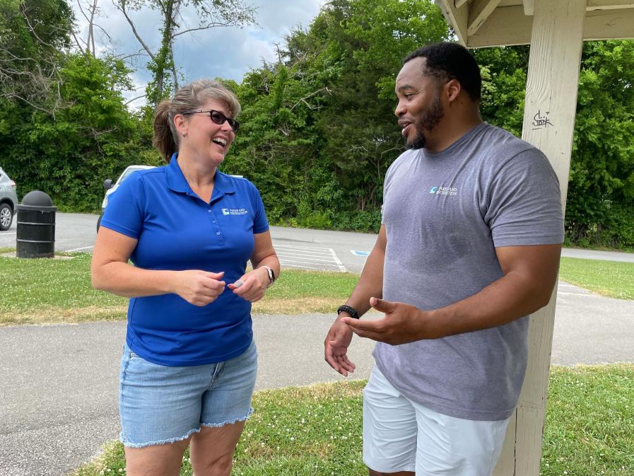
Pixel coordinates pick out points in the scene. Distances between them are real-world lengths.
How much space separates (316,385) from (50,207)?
7230 mm

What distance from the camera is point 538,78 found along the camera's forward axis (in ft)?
7.10

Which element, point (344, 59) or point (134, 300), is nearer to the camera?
point (134, 300)

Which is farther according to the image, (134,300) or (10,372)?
(10,372)

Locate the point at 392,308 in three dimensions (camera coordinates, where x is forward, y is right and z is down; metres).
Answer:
(1.50, 0.23, 0.21)

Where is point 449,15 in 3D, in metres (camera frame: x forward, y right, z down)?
(2.47, 0.67, -1.12)

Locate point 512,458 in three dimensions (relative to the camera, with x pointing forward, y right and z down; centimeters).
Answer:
(222, 88, 99)

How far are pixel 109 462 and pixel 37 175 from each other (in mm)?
25385

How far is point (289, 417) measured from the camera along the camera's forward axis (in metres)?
3.68

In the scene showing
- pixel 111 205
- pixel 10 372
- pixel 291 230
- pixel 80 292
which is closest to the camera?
pixel 111 205

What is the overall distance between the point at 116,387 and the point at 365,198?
2040 cm

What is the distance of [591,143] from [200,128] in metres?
24.2

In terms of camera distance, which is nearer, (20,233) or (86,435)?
(86,435)

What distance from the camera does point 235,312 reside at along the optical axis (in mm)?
2032

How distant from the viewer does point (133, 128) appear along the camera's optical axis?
81.2ft

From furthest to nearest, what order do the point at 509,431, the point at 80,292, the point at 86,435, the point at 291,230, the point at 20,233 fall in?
the point at 291,230 > the point at 20,233 > the point at 80,292 > the point at 86,435 > the point at 509,431

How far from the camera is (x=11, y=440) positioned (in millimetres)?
3222

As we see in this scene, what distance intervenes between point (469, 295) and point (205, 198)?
43.9 inches

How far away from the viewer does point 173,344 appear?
1871 millimetres

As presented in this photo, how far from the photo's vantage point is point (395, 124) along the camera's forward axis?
74.4 feet

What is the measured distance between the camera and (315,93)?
24.3m

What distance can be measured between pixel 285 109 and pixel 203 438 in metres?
22.9

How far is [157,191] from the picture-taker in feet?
6.19
